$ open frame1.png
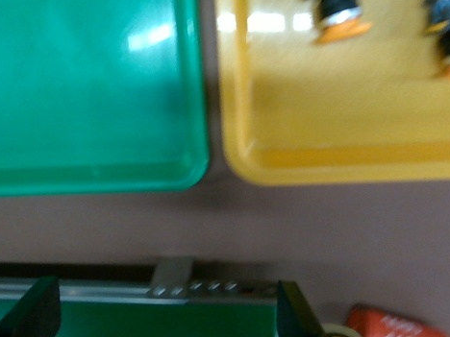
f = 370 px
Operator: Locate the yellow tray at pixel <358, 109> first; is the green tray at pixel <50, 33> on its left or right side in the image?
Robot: Left
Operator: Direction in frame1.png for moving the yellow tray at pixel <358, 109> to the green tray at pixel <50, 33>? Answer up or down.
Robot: Up
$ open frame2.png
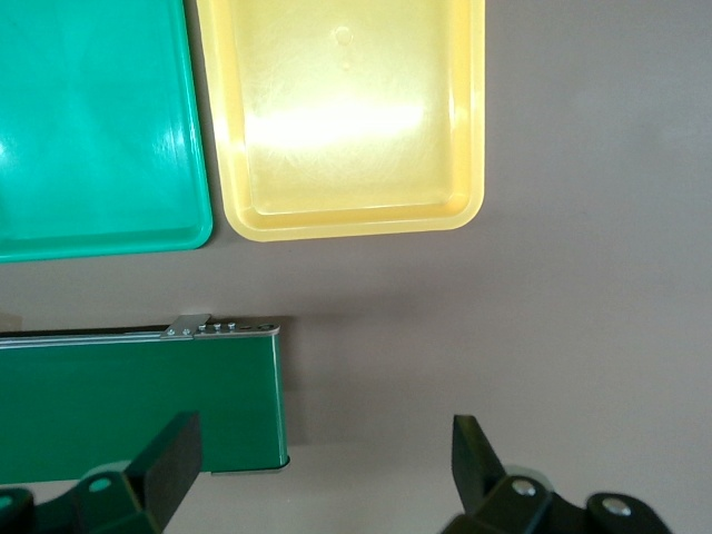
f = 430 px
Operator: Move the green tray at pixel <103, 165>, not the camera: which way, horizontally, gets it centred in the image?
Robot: Right
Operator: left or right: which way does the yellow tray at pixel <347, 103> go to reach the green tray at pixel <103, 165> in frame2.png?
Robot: Left
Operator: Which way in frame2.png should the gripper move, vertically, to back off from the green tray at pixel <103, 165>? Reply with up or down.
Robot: Down
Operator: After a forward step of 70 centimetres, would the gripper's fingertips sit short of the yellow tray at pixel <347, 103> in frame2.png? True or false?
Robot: False
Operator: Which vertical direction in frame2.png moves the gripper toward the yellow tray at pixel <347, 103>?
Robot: Up
